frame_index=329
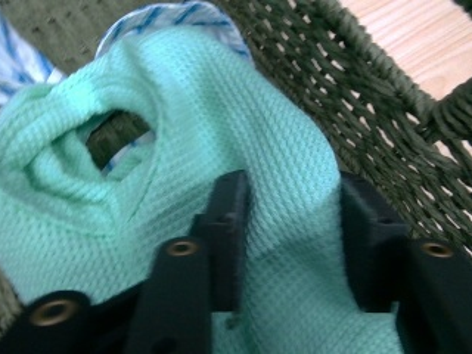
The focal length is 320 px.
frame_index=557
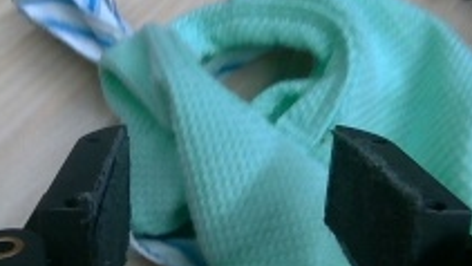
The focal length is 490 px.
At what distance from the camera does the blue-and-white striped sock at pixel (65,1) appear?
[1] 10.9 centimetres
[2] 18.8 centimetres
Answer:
2
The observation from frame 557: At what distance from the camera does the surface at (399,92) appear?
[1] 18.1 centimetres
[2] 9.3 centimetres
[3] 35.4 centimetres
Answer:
1
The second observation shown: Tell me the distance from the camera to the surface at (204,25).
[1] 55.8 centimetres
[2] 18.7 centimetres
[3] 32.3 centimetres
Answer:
2
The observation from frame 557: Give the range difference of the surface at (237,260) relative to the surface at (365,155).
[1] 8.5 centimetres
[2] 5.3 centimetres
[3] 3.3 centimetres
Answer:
3
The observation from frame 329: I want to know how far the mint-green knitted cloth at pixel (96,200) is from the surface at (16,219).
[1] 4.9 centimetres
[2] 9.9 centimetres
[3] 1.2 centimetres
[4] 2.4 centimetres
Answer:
4
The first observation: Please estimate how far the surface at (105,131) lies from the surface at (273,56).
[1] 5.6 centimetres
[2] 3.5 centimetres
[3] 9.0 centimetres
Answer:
3
